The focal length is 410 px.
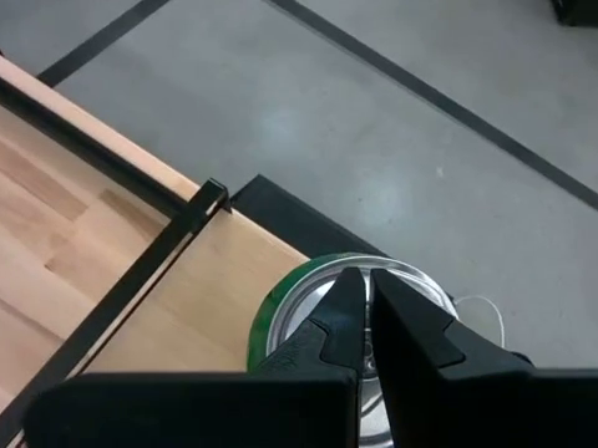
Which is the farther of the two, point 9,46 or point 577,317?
point 9,46

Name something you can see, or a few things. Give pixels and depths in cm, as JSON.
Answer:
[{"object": "upright green can", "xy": [300, 296], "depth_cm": 11.3}]

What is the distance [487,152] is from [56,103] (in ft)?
4.683

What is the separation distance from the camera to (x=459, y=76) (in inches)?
62.57

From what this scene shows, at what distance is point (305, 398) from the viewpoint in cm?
3.4

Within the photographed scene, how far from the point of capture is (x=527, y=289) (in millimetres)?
1288

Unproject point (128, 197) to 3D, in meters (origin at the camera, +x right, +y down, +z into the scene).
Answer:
(-0.163, -0.026, 0.407)

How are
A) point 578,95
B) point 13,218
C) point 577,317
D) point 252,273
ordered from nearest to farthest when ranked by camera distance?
point 252,273, point 13,218, point 577,317, point 578,95

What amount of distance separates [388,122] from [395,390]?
1.501m

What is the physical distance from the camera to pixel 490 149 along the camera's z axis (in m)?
1.476

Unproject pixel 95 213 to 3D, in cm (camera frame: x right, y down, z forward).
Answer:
(-19.0, -1.0, 39.9)

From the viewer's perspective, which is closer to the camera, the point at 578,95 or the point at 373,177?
the point at 373,177

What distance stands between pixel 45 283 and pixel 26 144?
0.144 m

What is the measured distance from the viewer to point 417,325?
0.070m

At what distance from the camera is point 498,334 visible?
1232 mm

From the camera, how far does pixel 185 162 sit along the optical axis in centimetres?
138.0

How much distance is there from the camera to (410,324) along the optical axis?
71mm

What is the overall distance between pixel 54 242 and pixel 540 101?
70.21 inches
